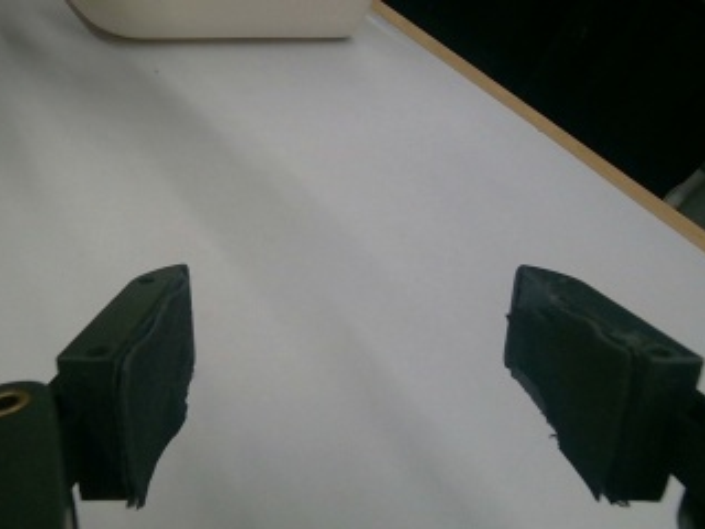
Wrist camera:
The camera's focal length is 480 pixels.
measured depth of the point at (106, 23) (millimetres)	285
lens-to-point at (307, 366) distance (millimetres)	181
the point at (476, 426) or the point at (142, 386) in front	point at (142, 386)
Euclidean distance the point at (106, 23) to the point at (476, 426) (millimetres)	309
direct distance the point at (626, 342)–the point at (307, 366) (millimetres)	126
